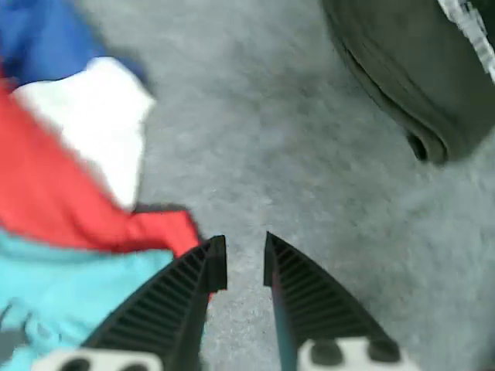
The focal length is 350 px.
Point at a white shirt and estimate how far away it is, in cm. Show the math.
Location: (101, 123)
Edge pixels: (71, 152), (141, 85)
Apparent size = sqrt((141 - 71)^2 + (152 - 85)^2) = 97 px
Actual size: about 6.7 cm
Distance = focal length * actual size / apparent size = 350 * 6.7 / 97 = 24.2 cm
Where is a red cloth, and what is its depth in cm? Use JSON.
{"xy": [54, 202], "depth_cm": 22.4}
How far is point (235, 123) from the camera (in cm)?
25.2
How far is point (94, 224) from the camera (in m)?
0.237
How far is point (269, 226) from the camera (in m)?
0.255
